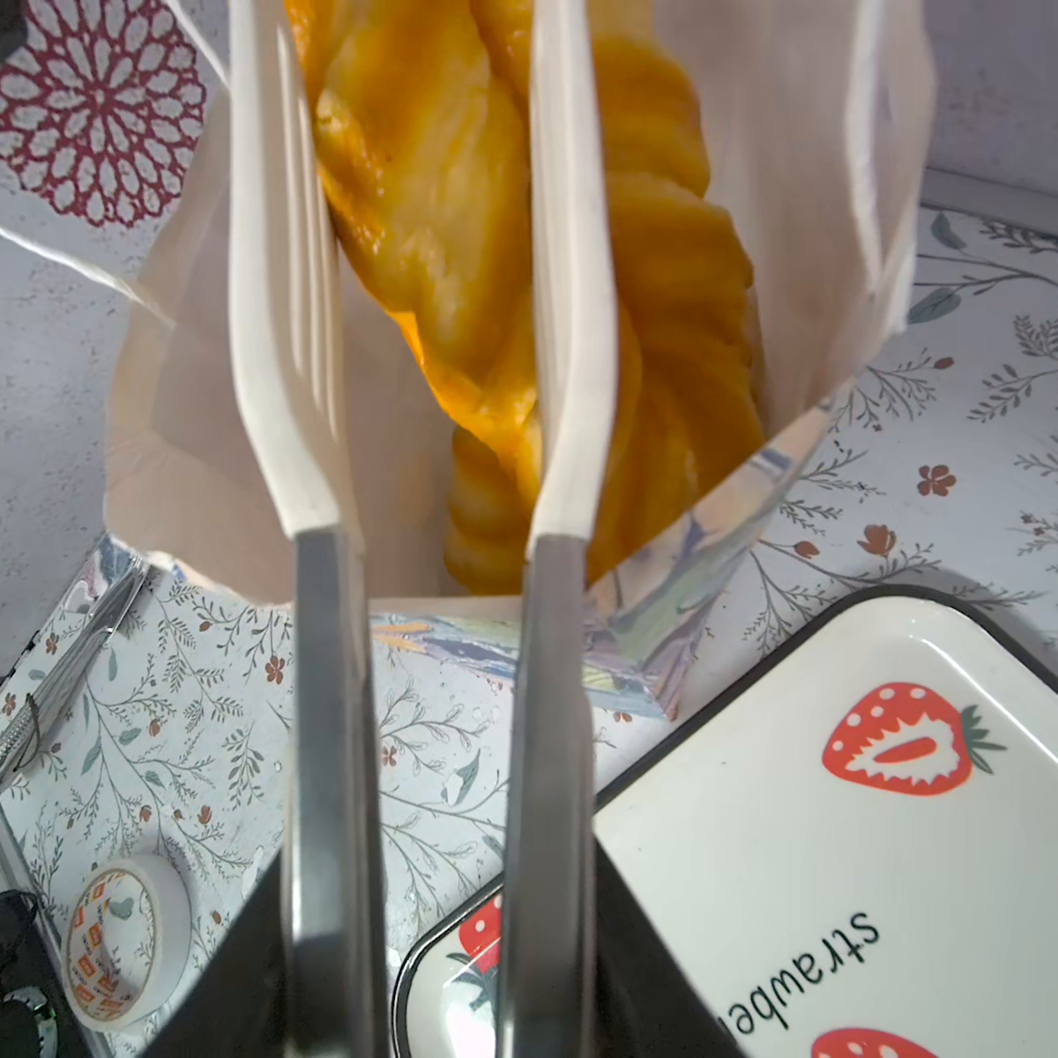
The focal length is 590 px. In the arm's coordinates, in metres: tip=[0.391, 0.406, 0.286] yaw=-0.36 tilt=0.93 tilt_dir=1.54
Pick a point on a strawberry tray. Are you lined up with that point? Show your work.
Strawberry tray: at (917, 865)
Where the gripper would land if it went straight down: (446, 856)
Error right in the image ≈ 0.115 m
Error up in the image ≈ -0.019 m
Image right, in the arm's axes = (cos(yaw), sin(yaw)) = (cos(-0.36), sin(-0.36)) = (0.936, -0.352)
Image up, in the arm's axes = (-sin(yaw), cos(yaw)) = (0.352, 0.936)
Move = error right × image right + error up × image up = 0.115 × (0.936, -0.352) + (-0.019) × (0.352, 0.936) = (0.101, -0.058) m
New position = tip + move = (0.391, 0.406) + (0.101, -0.058) = (0.492, 0.348) m
Distance to move = √(0.101² + (-0.058)²) = 0.116 m
Lined up (within 0.02 m)? 0.116 ≥ 0.02, so no
